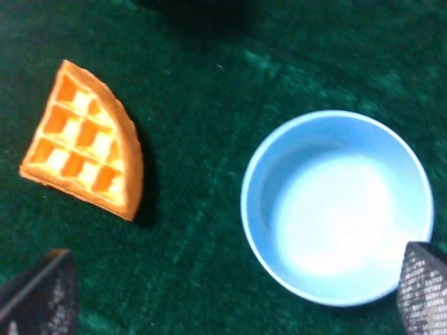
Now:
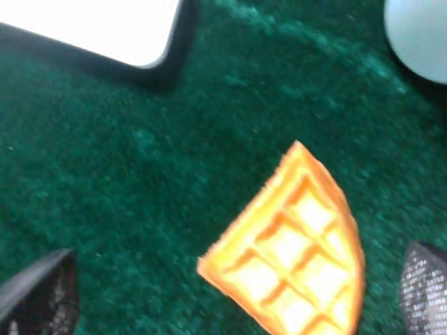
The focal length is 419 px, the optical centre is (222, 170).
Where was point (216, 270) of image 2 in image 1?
[25, 162]
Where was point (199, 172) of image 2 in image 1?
[10, 109]
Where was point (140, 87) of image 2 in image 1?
out of view
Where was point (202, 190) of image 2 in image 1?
[16, 121]
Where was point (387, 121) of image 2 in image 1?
[132, 33]
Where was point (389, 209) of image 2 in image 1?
[153, 93]
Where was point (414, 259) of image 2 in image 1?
on the gripper
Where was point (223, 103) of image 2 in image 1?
[13, 54]
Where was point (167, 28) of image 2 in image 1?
out of view
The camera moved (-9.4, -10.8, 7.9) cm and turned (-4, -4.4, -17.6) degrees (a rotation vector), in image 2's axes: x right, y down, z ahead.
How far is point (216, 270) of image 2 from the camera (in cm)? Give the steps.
In image 1: (25, 162)
Lens distortion: small
With the camera's turn undone = (25, 162) rotated by (4, 4.4, 17.6) degrees = (77, 81)
Disparity in y = 81 - 270 = -189 px
Pixels from centre = 81 - 170 = -89 px
Depth = (focal length × move down - pixels from centre × move ahead) / disparity = (419 × (-10.8) - (-89) × 7.9) / (-189) = (-4525.2 - (-703.1)) / (-189) = -3822.1 / (-189) = 20.2 cm
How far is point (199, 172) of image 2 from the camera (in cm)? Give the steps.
In image 1: (10, 109)
Lens distortion: small
With the camera's turn undone = (10, 109) rotated by (4, 4.4, 17.6) degrees = (77, 26)
Disparity in y = 26 - 172 = -146 px
Pixels from centre = 26 - 170 = -144 px
Depth = (focal length × move down - pixels from centre × move ahead) / disparity = (419 × (-10.8) - (-144) × 7.9) / (-146) = (-4525.2 - (-1137.6)) / (-146) = -3387.6 / (-146) = 23.2 cm
